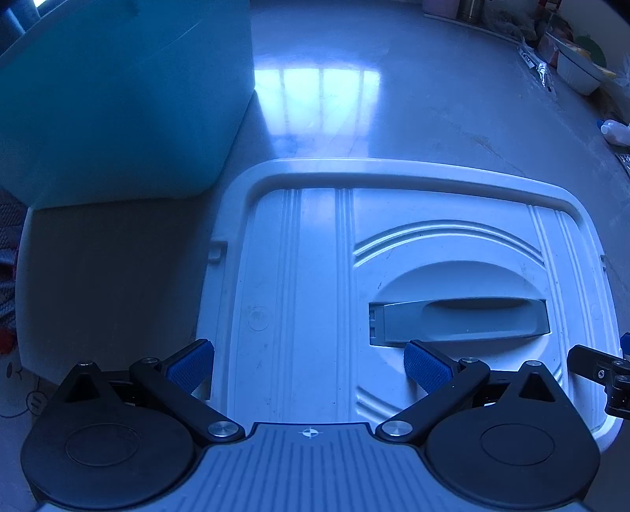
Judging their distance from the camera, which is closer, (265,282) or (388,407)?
(388,407)

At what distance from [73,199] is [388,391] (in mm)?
264

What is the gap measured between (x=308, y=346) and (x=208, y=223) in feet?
0.319

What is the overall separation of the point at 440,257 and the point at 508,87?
0.296m

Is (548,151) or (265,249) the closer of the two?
(265,249)

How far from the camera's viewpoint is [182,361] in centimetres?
10.0

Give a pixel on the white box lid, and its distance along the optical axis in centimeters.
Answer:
(315,275), 15.4 centimeters

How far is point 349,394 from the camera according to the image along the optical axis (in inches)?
5.03

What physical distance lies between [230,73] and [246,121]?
46mm

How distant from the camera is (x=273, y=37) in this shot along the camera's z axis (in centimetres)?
28.9

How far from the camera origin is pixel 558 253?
157 millimetres

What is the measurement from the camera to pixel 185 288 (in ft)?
0.518

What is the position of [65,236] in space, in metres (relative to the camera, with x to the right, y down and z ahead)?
(-0.200, -0.029, 0.176)

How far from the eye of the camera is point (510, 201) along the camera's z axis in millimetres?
175

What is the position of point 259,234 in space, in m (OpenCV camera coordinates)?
(-0.031, -0.022, 0.170)

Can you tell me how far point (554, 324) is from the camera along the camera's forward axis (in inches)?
5.56

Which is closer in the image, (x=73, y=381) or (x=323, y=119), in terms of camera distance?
(x=73, y=381)

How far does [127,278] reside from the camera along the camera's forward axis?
0.161m
